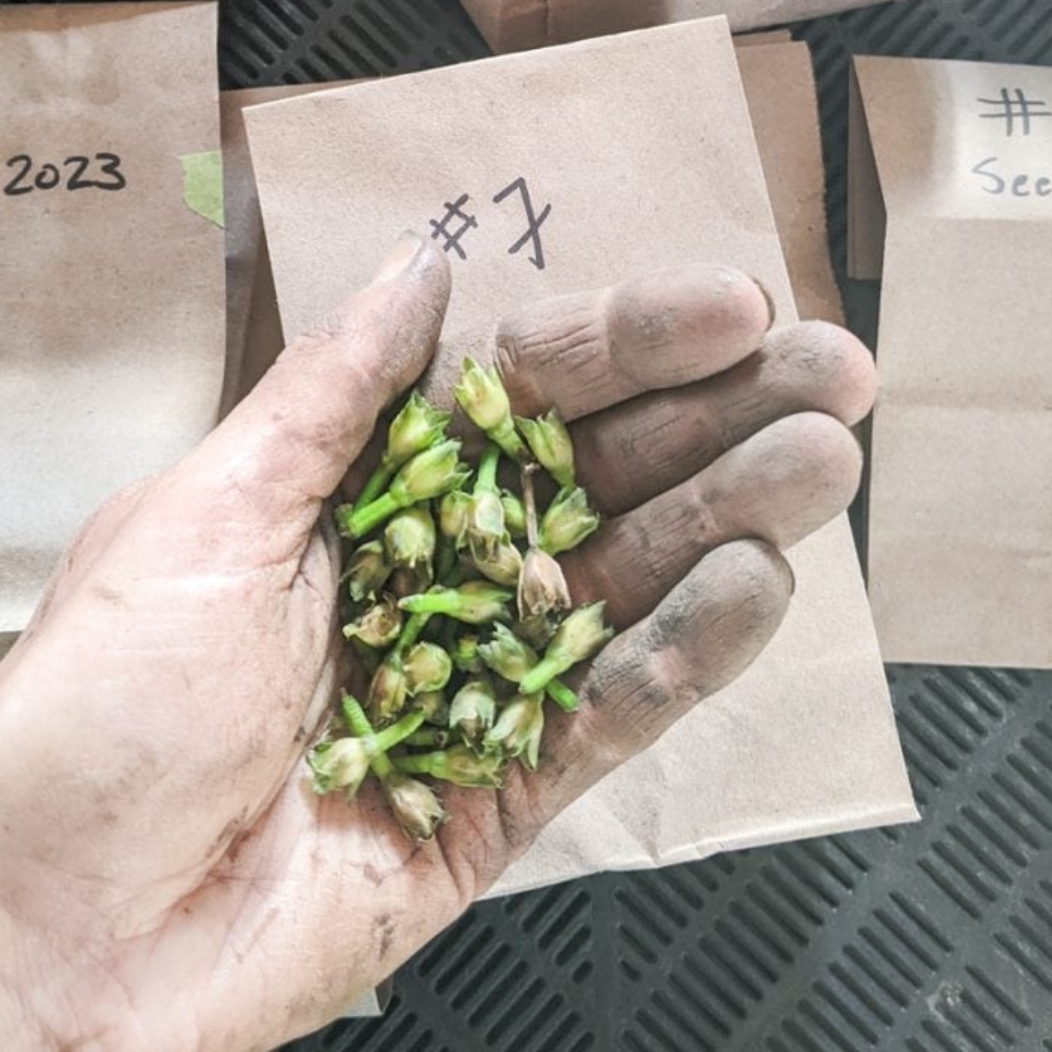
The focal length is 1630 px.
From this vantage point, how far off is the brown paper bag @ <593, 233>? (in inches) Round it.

17 inches.

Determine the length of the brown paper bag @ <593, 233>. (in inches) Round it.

8 inches.

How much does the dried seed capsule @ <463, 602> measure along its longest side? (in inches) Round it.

1 inch.

